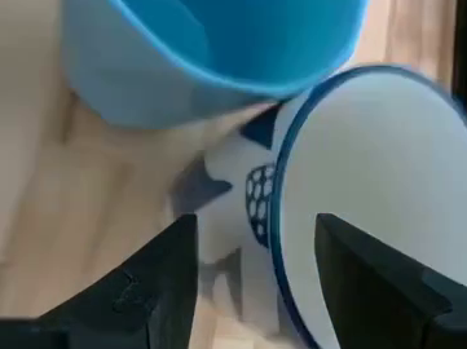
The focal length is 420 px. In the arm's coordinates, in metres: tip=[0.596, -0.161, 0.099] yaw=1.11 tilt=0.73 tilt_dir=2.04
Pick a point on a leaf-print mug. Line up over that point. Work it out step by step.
Leaf-print mug: pixel (361, 153)
Going straight down, the gripper lands at: (148, 235)
Offset right in the picture ≈ 0.039 m
Offset up in the picture ≈ 0.024 m
Picture right, in the arm's axes = (cos(yaw), sin(yaw)) = (cos(1.11), sin(1.11)) = (0.445, 0.896)
Picture up, in the arm's axes = (-sin(yaw), cos(yaw)) = (-0.896, 0.445)
Move = offset right * picture right + offset up * picture up = 0.039 * (0.445, 0.896) + 0.024 * (-0.896, 0.445) = (-0.004, 0.046) m
New position = tip + move = (0.596, -0.161) + (-0.004, 0.046) = (0.592, -0.115) m
Distance to move = sqrt((-0.004)^2 + 0.046^2) = 0.046 m
Already lined up (within 0.02 m)? 0.046 >= 0.02, so no
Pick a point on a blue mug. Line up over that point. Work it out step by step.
Blue mug: pixel (212, 8)
Going straight down, the gripper lands at: (148, 235)
Offset right in the picture ≈ 0.012 m
Offset up in the picture ≈ 0.097 m
Picture right, in the arm's axes = (cos(yaw), sin(yaw)) = (cos(1.11), sin(1.11)) = (0.445, 0.896)
Picture up, in the arm's axes = (-sin(yaw), cos(yaw)) = (-0.896, 0.445)
Move = offset right * picture right + offset up * picture up = 0.012 * (0.445, 0.896) + 0.097 * (-0.896, 0.445) = (-0.082, 0.054) m
New position = tip + move = (0.596, -0.161) + (-0.082, 0.054) = (0.514, -0.107) m
Distance to move = sqrt((-0.082)^2 + 0.054^2) = 0.098 m
Already lined up (within 0.02 m)? 0.098 >= 0.02, so no
